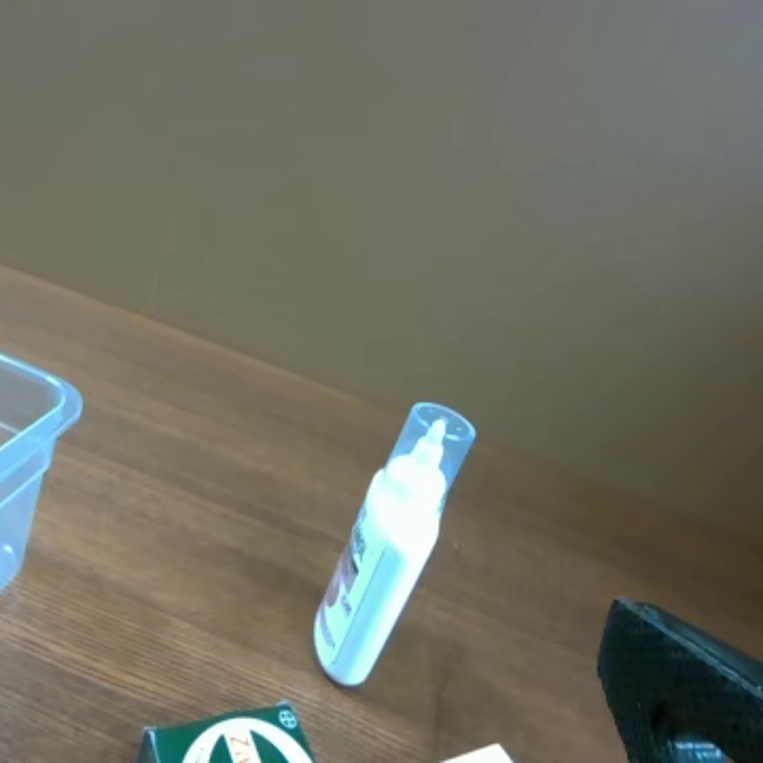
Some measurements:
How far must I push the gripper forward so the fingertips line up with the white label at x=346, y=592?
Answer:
181 millimeters.
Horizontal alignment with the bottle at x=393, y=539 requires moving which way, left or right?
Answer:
Right.
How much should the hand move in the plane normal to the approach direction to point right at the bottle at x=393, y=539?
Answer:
Right by 43 millimeters and down by 114 millimeters.
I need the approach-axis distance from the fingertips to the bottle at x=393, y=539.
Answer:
169 millimeters.
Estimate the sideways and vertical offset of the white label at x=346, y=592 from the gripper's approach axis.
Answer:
Right by 25 millimeters and down by 154 millimeters.
